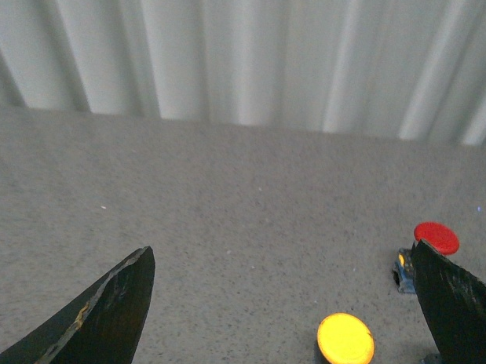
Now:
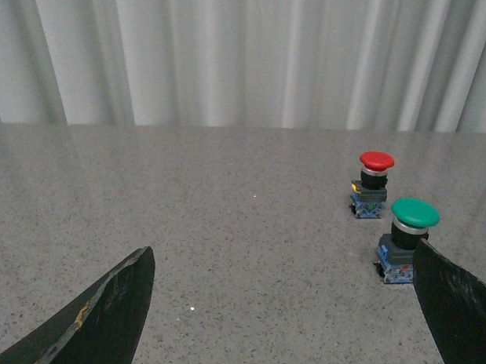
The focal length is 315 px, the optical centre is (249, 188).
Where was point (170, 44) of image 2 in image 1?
[200, 30]
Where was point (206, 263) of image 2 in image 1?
[221, 349]
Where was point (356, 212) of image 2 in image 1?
[399, 284]
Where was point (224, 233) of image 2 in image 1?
[244, 301]
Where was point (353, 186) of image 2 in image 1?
[401, 257]
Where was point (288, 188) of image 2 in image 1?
[322, 234]
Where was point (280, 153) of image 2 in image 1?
[318, 173]
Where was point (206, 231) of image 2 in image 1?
[225, 297]
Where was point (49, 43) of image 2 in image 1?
[68, 28]
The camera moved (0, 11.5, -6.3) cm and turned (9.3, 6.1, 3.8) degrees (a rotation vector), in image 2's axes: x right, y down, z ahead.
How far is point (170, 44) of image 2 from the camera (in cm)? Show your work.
In image 1: (200, 30)
Lens distortion: small
Corrected for the turn = (200, 30) rotated by (-9.3, -6.1, -3.8) degrees = (161, 91)
Shift in y = 91 - 44 = 47 px
Pixels from centre = 91 - 188 = -97 px
Depth = (focal length · move down - pixels from centre · move ahead) / shift = (315 · 11.5 - (-97) · (-6.3)) / 47 = (3622.5 - 611.1) / 47 = 3011.4 / 47 = 64.1 cm
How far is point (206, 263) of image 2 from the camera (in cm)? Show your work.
In image 1: (221, 349)
Lens distortion: small
Corrected for the turn = (221, 349) rotated by (-9.3, -6.1, -3.8) degrees = (196, 426)
Shift in y = 426 - 263 = 163 px
Pixels from centre = 426 - 188 = 238 px
Depth = (focal length · move down - pixels from centre · move ahead) / shift = (315 · 11.5 - 238 · (-6.3)) / 163 = (3622.5 - (-1499.4)) / 163 = 5121.9 / 163 = 31.4 cm
